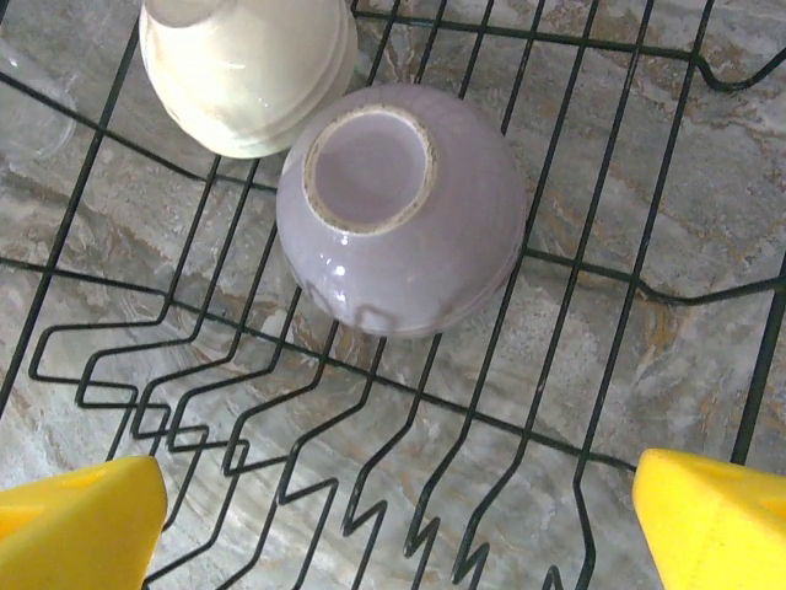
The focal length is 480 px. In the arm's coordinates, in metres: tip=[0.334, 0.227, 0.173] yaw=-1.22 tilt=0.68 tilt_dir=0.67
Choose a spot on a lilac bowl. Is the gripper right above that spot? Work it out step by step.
Lilac bowl: at (402, 199)
Spot straight below the gripper: (475, 425)
Gap right in the picture: about -0.012 m
Gap up in the picture: about 0.083 m
Picture right, in the arm's axes = (cos(yaw), sin(yaw)) = (cos(-1.22), sin(-1.22)) = (0.344, -0.939)
Picture up, in the arm's axes = (-sin(yaw), cos(yaw)) = (0.939, 0.344)
Move = gap right * picture right + gap up * picture up = -0.012 * (0.344, -0.939) + 0.083 * (0.939, 0.344) = (0.074, 0.040) m
New position = tip + move = (0.334, 0.227) + (0.074, 0.040) = (0.408, 0.267) m
Distance to move = sqrt(0.074^2 + 0.040^2) = 0.084 m
Lined up (within 0.02 m)? 0.084 >= 0.02, so no
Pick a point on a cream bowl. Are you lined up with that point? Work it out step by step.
Cream bowl: at (241, 70)
Spot straight below the gripper: (475, 425)
Gap right in the picture: about -0.089 m
Gap up in the picture: about 0.161 m
Picture right, in the arm's axes = (cos(yaw), sin(yaw)) = (cos(-1.22), sin(-1.22)) = (0.344, -0.939)
Picture up, in the arm's axes = (-sin(yaw), cos(yaw)) = (0.939, 0.344)
Move = gap right * picture right + gap up * picture up = -0.089 * (0.344, -0.939) + 0.161 * (0.939, 0.344) = (0.121, 0.139) m
New position = tip + move = (0.334, 0.227) + (0.121, 0.139) = (0.455, 0.366) m
Distance to move = sqrt(0.121^2 + 0.139^2) = 0.184 m
Lined up (within 0.02 m)? 0.184 >= 0.02, so no
